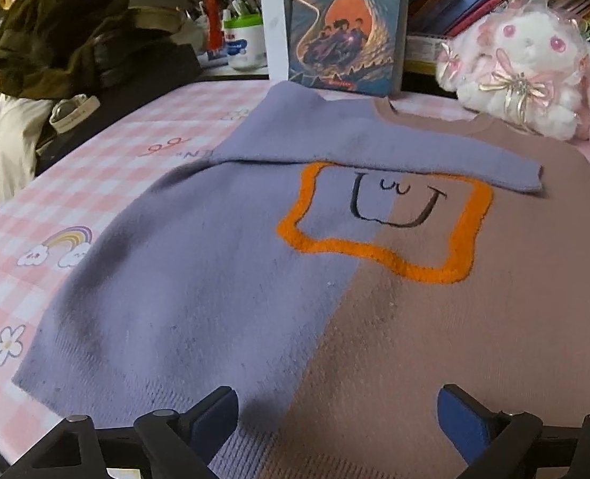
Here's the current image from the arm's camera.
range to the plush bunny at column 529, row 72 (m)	0.372
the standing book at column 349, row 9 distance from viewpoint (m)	0.469
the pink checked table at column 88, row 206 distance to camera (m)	0.355
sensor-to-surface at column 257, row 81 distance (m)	0.614
